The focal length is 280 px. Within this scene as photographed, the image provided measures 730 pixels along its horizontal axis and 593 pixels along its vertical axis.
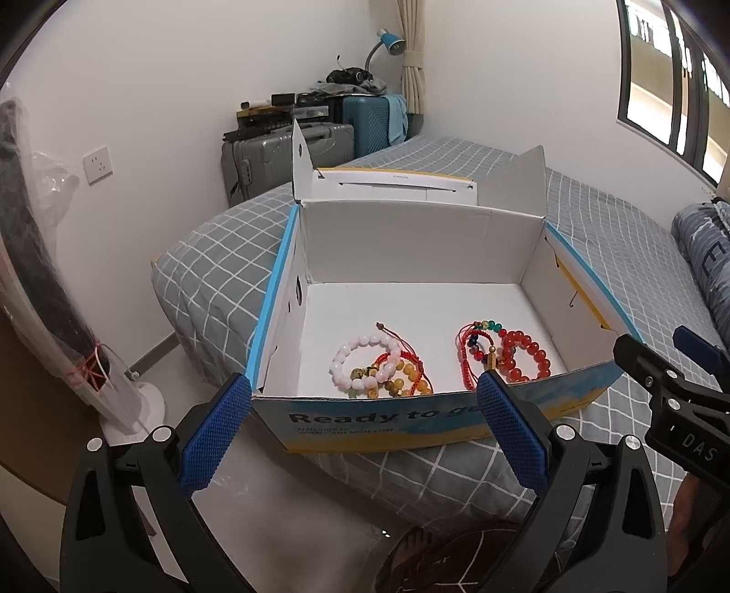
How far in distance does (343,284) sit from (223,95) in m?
0.853

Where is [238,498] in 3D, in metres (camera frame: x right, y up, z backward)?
(-0.358, -0.572, -0.600)

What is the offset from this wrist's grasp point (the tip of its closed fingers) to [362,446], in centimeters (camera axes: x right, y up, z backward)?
(0.0, -8.2, -7.3)

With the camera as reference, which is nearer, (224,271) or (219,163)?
(224,271)

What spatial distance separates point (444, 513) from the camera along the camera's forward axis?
23.7 cm

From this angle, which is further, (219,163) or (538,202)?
(219,163)

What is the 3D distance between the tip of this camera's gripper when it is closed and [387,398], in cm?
2.4

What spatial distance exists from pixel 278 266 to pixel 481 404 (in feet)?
0.564

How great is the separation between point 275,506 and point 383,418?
0.716 metres

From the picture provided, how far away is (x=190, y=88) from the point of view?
563mm

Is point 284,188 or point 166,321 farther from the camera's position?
point 166,321

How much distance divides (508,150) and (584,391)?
1282 mm

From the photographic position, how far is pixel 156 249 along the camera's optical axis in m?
0.743

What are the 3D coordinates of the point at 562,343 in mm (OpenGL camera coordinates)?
(258, -56, -294)

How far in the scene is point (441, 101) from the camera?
1100 millimetres

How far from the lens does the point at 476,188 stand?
0.536 metres

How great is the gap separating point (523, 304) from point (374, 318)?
22.2cm

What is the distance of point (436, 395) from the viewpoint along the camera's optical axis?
5.62 inches

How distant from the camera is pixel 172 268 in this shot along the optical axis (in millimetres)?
424

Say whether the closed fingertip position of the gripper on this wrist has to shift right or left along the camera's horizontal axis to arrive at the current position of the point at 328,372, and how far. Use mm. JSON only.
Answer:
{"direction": "left", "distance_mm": 35}

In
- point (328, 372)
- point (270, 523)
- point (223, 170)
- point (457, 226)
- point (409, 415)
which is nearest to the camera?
point (409, 415)

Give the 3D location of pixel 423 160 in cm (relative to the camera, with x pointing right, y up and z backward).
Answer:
(22.6, 52.2, -94.5)

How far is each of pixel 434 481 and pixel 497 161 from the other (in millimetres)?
1185

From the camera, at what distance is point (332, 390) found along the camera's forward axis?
26.5 centimetres

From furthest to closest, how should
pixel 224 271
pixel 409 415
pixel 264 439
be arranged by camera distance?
pixel 264 439
pixel 224 271
pixel 409 415

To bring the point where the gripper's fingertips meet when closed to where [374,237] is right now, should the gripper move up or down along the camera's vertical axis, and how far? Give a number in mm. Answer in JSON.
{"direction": "up", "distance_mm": 110}

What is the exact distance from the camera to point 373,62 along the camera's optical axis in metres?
1.064
